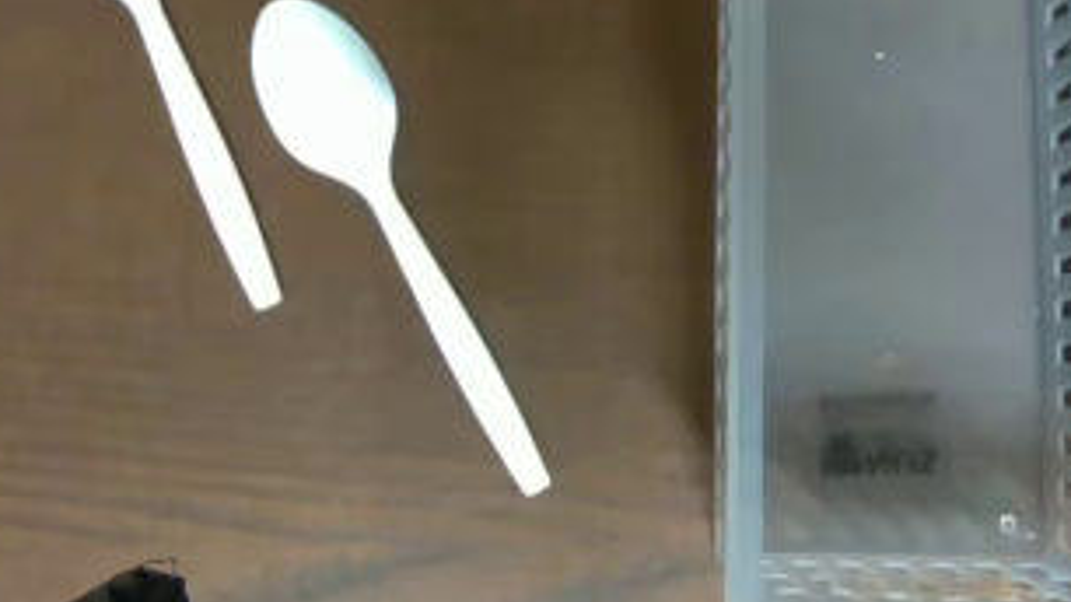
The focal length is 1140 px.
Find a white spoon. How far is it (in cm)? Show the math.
Pixel: (320, 78)
Edge pixels: (278, 0), (523, 491)
Size in the image = √((523 − 278)² + (491 − 0)²) = 549 px
Actual size ≈ 16.7 cm
Depth = focal length × actual size ÷ size in the image = 1140 × 16.7 ÷ 549 = 34.7 cm
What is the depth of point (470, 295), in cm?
34.2
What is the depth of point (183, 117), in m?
0.340
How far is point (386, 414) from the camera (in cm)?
33.3
